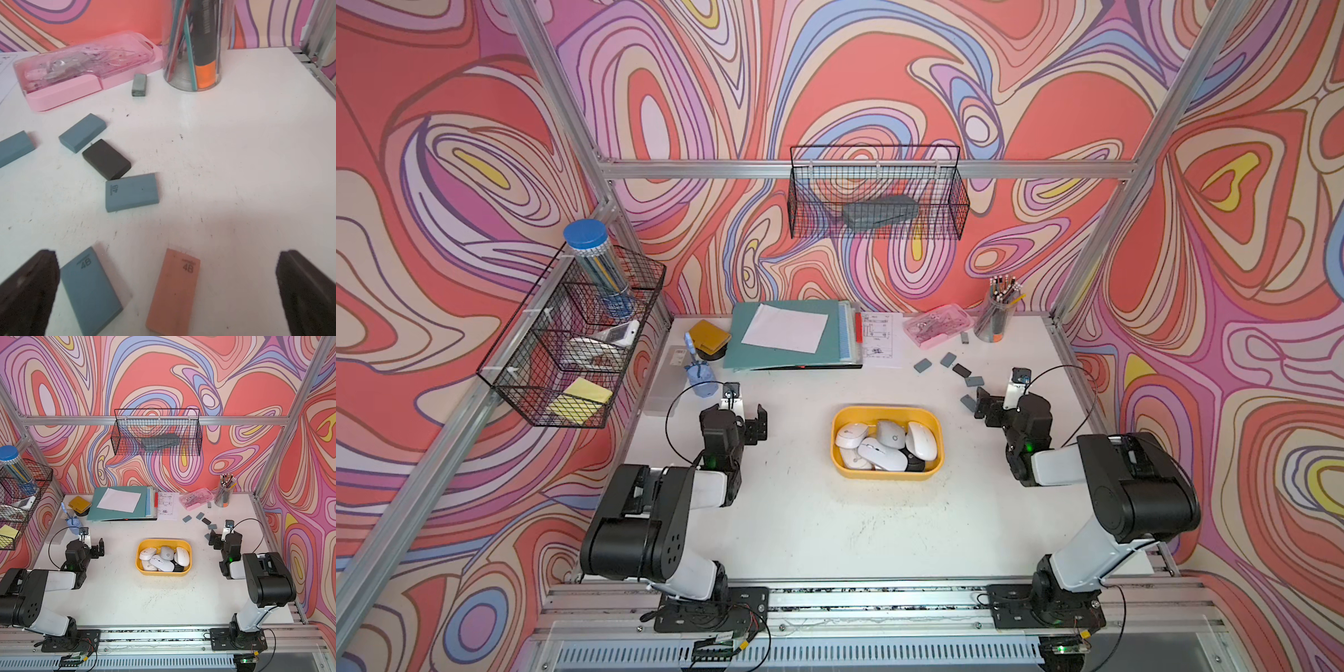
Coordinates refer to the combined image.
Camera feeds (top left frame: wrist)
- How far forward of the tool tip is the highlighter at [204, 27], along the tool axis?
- 22.9 cm.
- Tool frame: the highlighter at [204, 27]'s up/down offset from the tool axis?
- Estimate: 7.5 cm up.
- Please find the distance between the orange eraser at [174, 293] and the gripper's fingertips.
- 7.7 cm away.
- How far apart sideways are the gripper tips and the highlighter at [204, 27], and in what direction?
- Probably 3.1 cm to the right.
